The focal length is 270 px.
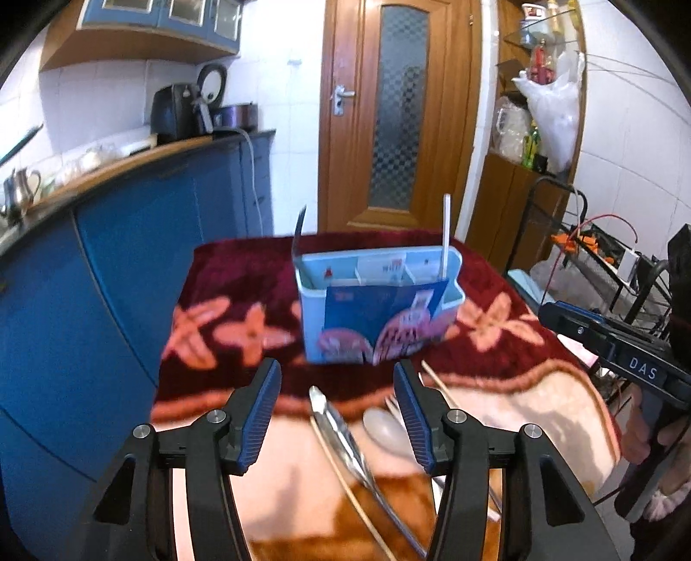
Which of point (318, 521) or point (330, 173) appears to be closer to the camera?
point (318, 521)

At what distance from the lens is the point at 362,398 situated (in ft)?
0.843

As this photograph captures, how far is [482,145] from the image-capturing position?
3.807ft

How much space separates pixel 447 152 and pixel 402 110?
34.2cm

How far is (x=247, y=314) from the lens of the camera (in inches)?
13.70

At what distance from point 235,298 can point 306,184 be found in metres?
1.282

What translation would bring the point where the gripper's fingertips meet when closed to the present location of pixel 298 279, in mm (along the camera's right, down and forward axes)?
(-38, -49, 115)

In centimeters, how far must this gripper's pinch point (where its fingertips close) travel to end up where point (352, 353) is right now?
15.4

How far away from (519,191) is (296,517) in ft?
3.854

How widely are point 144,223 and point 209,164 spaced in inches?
15.00

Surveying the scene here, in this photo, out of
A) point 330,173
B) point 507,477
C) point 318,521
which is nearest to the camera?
point 507,477

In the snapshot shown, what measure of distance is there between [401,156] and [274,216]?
861mm

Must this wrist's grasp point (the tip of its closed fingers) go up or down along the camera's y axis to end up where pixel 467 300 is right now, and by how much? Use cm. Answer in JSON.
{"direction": "up", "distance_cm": 2.5}

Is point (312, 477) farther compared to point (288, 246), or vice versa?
point (288, 246)

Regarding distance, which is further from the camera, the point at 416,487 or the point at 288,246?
the point at 288,246

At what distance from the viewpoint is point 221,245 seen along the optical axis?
50.1 centimetres

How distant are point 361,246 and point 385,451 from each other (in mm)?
392

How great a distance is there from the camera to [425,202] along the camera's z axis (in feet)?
4.752

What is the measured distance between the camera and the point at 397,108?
1141 mm

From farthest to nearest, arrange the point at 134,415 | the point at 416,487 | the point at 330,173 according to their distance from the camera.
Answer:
the point at 330,173, the point at 134,415, the point at 416,487

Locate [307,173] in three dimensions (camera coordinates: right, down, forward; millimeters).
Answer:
(-190, -707, 1434)

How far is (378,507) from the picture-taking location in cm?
16.9

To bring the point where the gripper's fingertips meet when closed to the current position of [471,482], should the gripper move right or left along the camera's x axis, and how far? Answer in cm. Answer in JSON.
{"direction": "right", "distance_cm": 3.3}

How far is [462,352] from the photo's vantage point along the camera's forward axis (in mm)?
310

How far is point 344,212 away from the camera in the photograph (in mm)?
1537

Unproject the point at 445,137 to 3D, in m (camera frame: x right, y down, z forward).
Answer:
(0.584, -0.868, 1.198)

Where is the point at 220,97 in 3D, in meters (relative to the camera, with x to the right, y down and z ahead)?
(-0.686, -1.135, 1.105)
